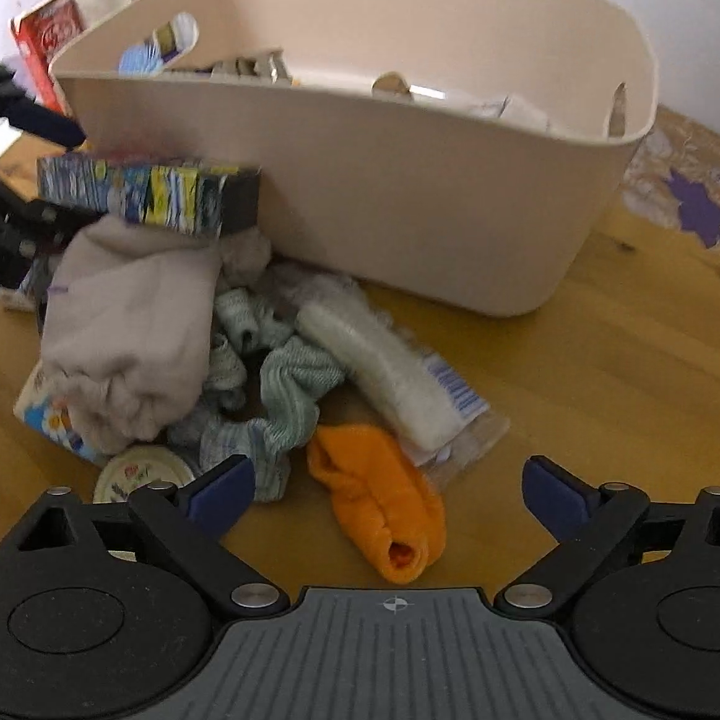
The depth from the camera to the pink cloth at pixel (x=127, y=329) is 14.1 centimetres.
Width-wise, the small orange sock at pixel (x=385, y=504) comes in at 3.4 centimetres.
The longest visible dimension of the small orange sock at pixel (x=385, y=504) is 6.4 centimetres.
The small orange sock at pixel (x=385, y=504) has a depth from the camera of 16.0 centimetres.
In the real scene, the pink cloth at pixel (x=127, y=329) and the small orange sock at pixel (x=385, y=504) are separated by 10.8 centimetres, point to point.
